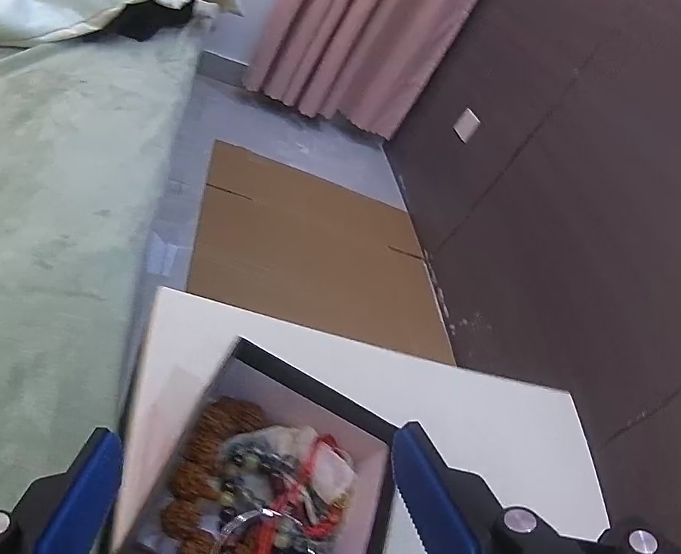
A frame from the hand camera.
Between point (275, 304) and point (1, 431), what's closest to the camera?
Point (1, 431)
how much deeper in the frame is point (358, 21) than point (8, 465)
No need to be exact.
About 123 cm
For my depth test, please say which of point (192, 187) and point (137, 40) is the farther object.
Point (192, 187)
Using depth, how far is point (1, 431) from point (518, 231)? No need to be exact.
About 114 cm
Depth estimate for point (518, 231), please. No need to be exact.
About 112 cm
Kindly provide the distance between point (275, 304) and point (137, 40). No need to be exact.
About 61 cm
